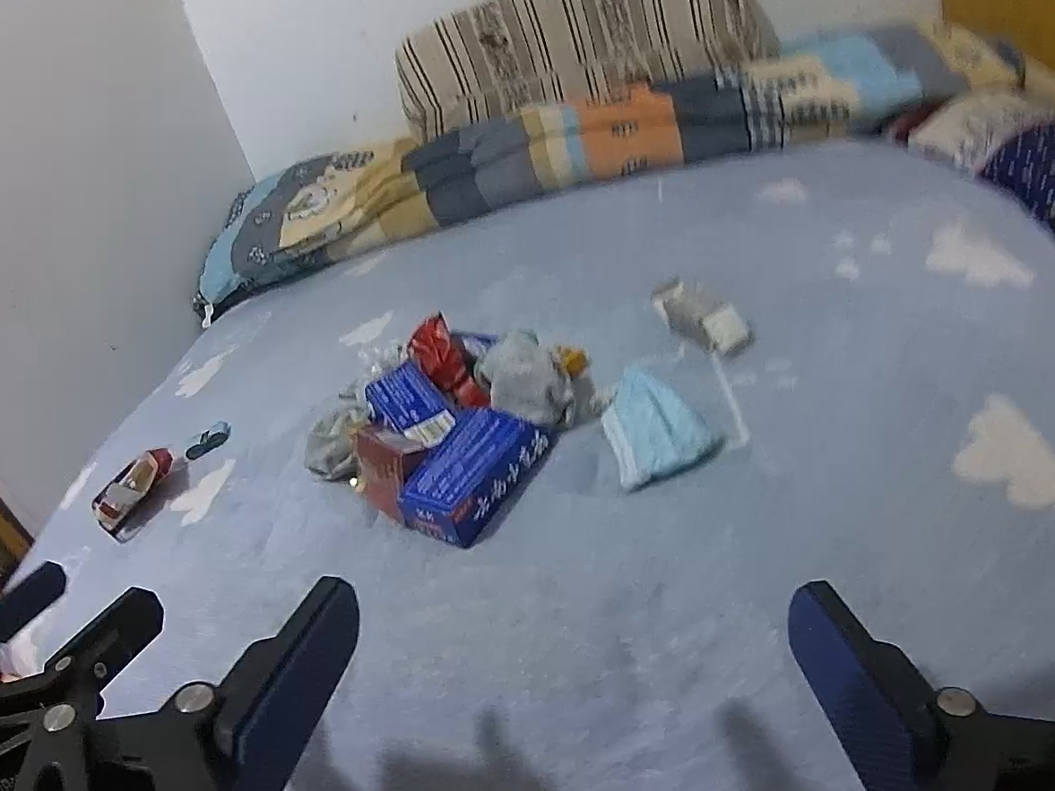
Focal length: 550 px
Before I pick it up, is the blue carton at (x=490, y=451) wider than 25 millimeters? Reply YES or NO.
YES

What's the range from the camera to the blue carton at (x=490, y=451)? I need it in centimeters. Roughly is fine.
~35 centimeters

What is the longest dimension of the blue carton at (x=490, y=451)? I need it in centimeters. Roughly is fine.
~10 centimeters

